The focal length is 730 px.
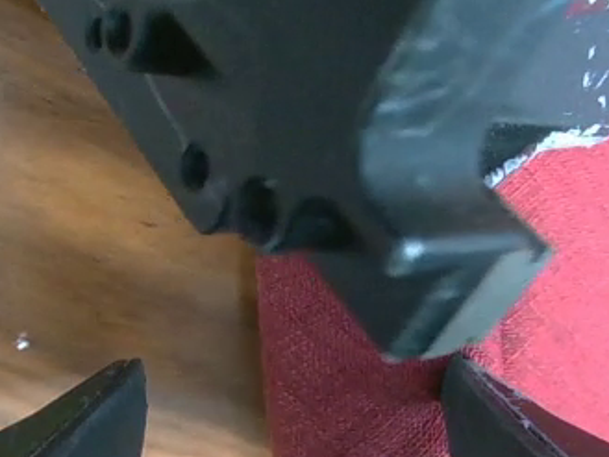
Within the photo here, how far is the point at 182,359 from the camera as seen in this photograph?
0.160 metres

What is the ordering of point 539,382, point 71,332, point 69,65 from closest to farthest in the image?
point 69,65, point 71,332, point 539,382

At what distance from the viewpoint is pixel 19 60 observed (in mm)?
125

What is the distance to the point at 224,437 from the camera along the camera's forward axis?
0.173m

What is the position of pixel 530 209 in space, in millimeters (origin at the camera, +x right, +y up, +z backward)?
(51, 4, -166)

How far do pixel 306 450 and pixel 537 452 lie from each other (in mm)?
71

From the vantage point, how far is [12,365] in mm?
149

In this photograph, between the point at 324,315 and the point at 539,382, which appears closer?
the point at 324,315

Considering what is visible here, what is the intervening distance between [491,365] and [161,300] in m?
0.079

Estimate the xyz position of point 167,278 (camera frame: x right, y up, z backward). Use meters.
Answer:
(-0.028, -0.010, -0.150)

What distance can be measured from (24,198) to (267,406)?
0.067 metres

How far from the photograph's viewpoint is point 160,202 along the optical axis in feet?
0.468

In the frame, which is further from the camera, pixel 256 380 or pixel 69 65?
pixel 256 380

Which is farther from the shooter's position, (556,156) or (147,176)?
(556,156)

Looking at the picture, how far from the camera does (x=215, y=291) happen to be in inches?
6.07

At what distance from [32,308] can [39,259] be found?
11 millimetres

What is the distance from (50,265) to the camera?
14.2cm

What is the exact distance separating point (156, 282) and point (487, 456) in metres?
0.074

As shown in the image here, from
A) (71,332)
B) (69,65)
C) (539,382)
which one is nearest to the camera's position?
(69,65)

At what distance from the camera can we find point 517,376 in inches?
7.43

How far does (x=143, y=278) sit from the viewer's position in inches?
5.86

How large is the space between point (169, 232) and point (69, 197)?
0.020 m

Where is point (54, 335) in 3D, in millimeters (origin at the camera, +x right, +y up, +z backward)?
(-52, -22, -149)
